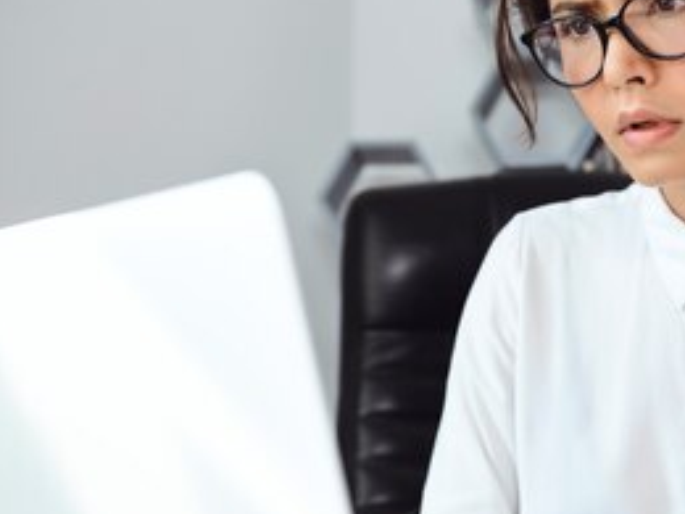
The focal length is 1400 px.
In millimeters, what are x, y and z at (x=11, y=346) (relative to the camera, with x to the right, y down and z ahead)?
(-150, 41, 646)

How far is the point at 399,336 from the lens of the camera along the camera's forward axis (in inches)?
67.1

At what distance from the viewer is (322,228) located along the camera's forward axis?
252cm

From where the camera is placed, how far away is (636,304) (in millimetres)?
1260

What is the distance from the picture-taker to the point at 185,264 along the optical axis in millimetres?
515

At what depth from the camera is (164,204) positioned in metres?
0.52

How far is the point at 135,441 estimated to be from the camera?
0.57 meters

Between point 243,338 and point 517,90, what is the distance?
3.46 ft

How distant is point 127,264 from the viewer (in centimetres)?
55

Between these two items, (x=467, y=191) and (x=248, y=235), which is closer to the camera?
(x=248, y=235)

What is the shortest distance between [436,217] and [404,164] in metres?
0.78

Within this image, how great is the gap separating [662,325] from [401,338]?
51cm

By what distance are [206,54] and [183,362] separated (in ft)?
6.70

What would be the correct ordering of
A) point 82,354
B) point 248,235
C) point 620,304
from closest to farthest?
point 248,235 < point 82,354 < point 620,304

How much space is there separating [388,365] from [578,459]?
50 cm

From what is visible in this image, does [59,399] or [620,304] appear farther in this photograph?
[620,304]

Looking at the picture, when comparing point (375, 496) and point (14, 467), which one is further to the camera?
point (375, 496)

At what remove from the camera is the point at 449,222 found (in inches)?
66.4

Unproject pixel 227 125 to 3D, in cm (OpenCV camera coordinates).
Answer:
(-20, -23, 251)

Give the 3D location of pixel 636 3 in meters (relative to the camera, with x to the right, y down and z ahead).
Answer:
(0.24, -0.21, 1.13)

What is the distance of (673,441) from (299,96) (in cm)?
145

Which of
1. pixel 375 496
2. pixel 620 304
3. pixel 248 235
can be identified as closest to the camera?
pixel 248 235

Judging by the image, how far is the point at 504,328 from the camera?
1.31 meters
